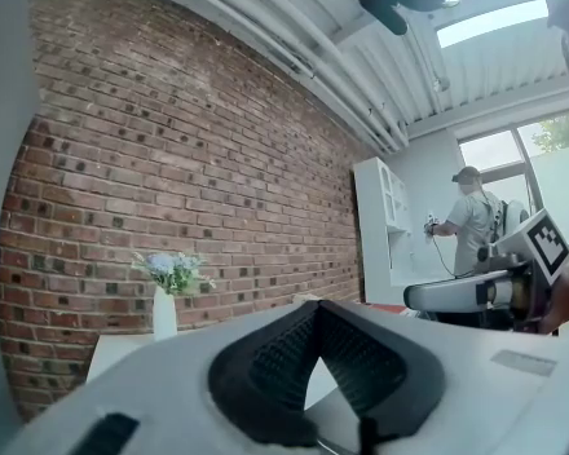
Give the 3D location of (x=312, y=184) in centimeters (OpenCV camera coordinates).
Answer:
(20.4, -32.2, 141.0)

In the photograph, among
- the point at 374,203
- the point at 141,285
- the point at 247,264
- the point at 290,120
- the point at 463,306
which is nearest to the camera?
the point at 463,306

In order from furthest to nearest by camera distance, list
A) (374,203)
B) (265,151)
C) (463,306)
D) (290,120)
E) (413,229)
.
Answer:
(413,229)
(374,203)
(290,120)
(265,151)
(463,306)

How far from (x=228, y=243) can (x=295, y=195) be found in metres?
0.565

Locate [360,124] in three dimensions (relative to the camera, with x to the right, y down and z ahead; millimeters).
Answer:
(882, -1224, 2012)

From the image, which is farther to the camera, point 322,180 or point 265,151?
point 322,180

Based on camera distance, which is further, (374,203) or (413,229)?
(413,229)

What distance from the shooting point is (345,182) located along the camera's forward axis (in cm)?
176.1

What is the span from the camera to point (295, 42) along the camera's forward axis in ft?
3.423

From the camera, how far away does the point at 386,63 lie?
1.442 meters

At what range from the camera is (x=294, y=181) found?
1283mm

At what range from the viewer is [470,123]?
5.643 ft

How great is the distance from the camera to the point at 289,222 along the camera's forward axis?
1.209 metres

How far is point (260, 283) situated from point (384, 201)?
1251mm

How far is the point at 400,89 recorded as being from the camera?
1751 millimetres

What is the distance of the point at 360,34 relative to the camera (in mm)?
1071

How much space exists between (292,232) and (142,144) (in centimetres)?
91.6

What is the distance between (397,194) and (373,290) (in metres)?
1.118

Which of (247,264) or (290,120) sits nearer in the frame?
(247,264)

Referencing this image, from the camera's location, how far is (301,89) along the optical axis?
4.893ft

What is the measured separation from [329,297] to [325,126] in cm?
151.0

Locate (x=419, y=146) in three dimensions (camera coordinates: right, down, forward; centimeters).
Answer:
(193.2, -115.2, 225.9)

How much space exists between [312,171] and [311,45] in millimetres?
1217
